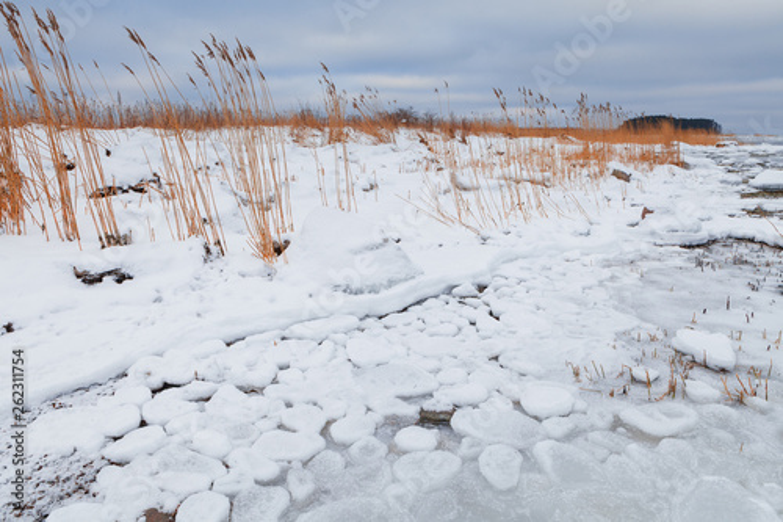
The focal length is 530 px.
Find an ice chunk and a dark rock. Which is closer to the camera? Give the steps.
Ice chunk: at (80, 428), depth ≈ 252.6 cm
Dark rock: at (101, 276), depth ≈ 396.2 cm
Compare the depths: 252.6 < 396.2
Answer: ice chunk
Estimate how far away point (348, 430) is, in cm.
253.6
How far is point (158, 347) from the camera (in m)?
3.258
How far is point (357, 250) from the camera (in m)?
4.377
